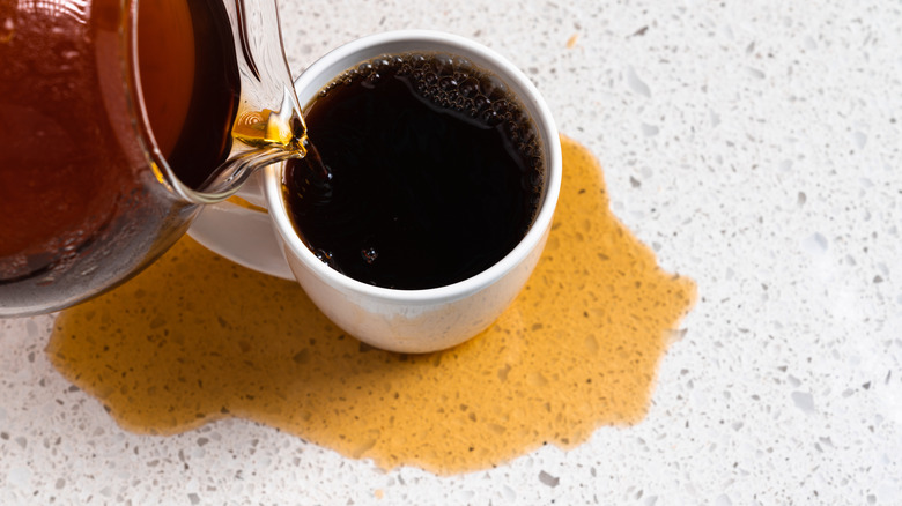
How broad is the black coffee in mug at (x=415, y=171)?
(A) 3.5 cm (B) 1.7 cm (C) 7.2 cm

(C)

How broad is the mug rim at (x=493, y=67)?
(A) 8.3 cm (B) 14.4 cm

(A)

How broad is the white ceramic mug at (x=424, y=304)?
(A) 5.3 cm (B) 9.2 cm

(B)

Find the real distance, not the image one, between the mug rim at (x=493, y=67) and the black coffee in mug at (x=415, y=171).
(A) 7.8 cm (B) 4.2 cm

(B)

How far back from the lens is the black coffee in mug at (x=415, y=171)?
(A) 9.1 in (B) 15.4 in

(B)

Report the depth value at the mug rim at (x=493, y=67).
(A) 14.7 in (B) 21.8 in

(A)

